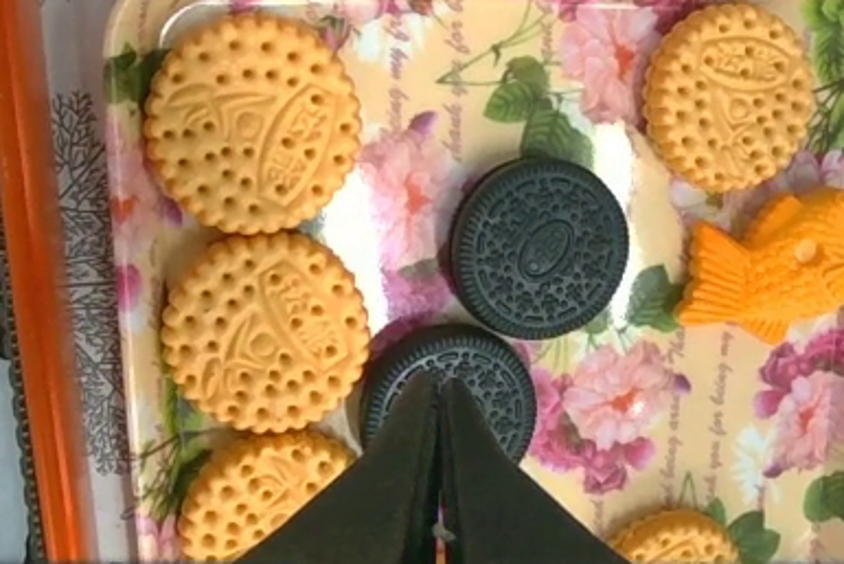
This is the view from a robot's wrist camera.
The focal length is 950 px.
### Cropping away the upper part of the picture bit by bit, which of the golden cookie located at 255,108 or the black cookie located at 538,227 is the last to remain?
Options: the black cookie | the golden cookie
the black cookie

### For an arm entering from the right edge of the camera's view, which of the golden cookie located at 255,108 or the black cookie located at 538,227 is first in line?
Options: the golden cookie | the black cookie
the black cookie

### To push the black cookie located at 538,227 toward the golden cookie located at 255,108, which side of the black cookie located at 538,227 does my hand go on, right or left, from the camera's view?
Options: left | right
right

